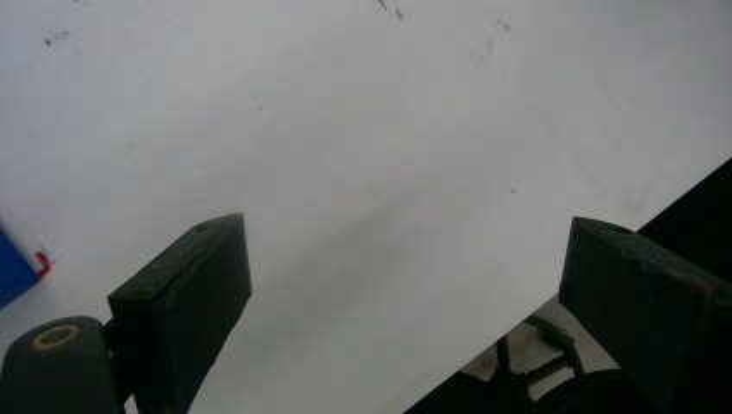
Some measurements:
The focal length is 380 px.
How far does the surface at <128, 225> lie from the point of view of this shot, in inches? The surface at <128, 225> lies at roughly 6.3 inches from the camera.
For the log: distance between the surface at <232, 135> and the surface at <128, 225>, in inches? The actual distance between the surface at <232, 135> and the surface at <128, 225> is close to 2.3 inches.
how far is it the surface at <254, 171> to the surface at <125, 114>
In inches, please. From the surface at <254, 171> to the surface at <125, 114> it is 2.3 inches.
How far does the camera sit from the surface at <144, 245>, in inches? Along the camera's viewing axis, the surface at <144, 245> is 6.3 inches out.
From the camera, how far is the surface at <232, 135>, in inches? The image puts the surface at <232, 135> at a depth of 6.5 inches.
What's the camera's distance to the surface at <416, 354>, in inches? Along the camera's viewing axis, the surface at <416, 354> is 6.9 inches out.
